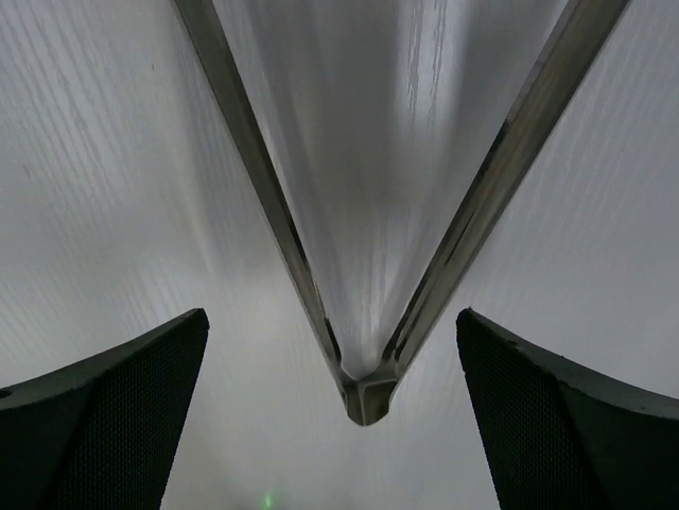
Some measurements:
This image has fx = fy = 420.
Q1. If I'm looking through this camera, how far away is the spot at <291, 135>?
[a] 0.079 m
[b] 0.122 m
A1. b

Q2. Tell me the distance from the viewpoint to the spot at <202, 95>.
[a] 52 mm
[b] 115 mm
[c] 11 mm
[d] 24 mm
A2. b

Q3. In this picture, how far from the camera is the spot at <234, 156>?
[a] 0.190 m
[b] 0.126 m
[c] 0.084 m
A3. b

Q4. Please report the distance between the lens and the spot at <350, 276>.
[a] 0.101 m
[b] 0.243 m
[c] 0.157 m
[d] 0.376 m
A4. c

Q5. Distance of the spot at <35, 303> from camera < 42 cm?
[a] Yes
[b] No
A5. a

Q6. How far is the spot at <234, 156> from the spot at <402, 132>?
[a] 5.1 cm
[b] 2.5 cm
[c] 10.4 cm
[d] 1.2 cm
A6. a

